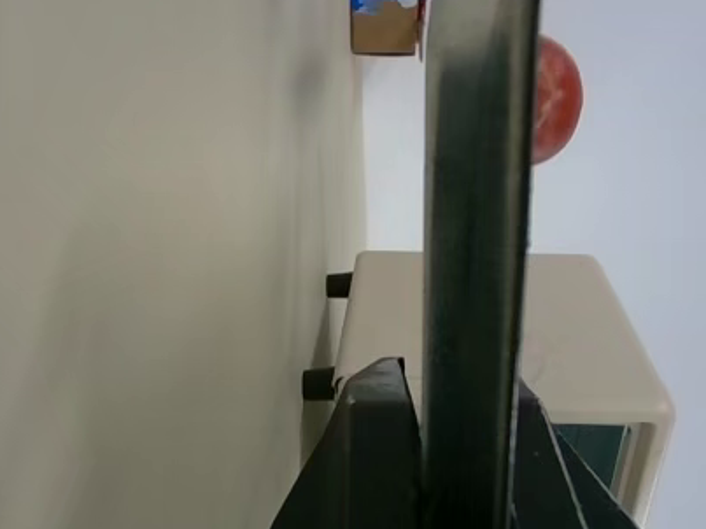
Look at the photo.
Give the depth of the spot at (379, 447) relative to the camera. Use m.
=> Maybe 0.070 m.
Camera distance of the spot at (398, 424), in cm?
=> It's 7.3 cm away.
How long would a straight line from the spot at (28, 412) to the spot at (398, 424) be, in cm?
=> I'd say 4.3 cm.
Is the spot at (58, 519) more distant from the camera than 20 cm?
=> No
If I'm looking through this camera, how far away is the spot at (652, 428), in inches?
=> It's 11.4 in away.
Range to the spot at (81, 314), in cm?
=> That's 8.8 cm.
